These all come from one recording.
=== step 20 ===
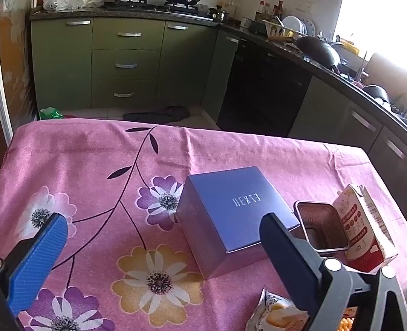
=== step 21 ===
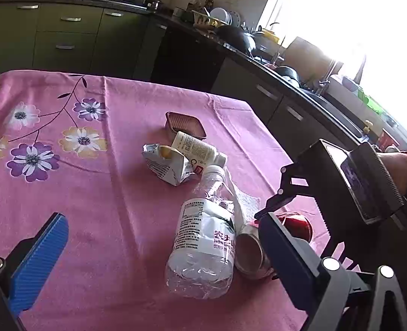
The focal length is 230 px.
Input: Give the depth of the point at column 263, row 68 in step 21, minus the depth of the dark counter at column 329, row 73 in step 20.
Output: 22.3 centimeters
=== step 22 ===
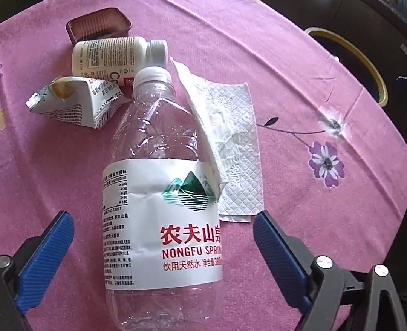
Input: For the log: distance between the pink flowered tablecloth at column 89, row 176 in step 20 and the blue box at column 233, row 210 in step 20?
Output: 15.0 centimeters
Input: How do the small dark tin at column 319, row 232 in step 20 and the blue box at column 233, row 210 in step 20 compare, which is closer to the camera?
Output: the blue box
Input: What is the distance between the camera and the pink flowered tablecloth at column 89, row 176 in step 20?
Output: 22.2 centimeters
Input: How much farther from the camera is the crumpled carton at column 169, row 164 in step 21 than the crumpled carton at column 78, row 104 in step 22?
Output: 14.5 centimeters
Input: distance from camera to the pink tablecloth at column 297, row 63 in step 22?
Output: 26.5 centimeters
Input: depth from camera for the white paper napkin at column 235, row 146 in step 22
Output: 19.2 centimeters
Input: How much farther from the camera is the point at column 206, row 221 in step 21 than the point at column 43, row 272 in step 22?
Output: 15.5 centimeters
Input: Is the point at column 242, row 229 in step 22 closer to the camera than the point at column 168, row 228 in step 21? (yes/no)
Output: yes
